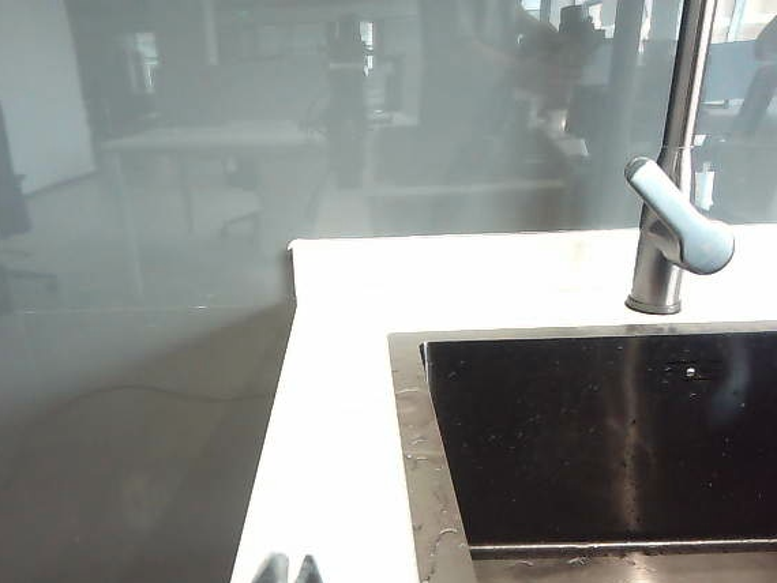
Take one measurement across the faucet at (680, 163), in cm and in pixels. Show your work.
Actual size ~ 22.8 cm
Edges: (680, 33), (680, 309)
Size in pixels = 309 - 33 = 276 px
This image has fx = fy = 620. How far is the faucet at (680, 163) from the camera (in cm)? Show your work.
Distance = focal length * actual size / size in pixels = 620 * 22.8 / 276 = 51.2 cm
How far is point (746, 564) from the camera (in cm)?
53.6
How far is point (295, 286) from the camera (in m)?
0.638
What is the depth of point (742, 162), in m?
0.600
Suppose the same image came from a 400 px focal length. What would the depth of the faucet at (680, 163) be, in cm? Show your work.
Distance = focal length * actual size / size in pixels = 400 * 22.8 / 276 = 33.0 cm
